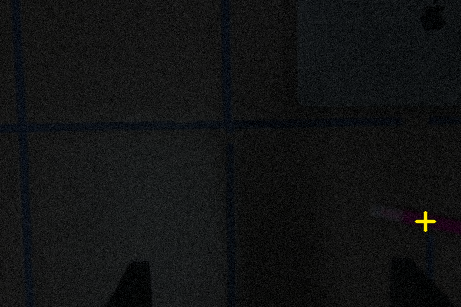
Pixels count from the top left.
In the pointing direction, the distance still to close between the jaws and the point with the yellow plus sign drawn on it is 11.6 in.
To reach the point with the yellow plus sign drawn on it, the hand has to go right.
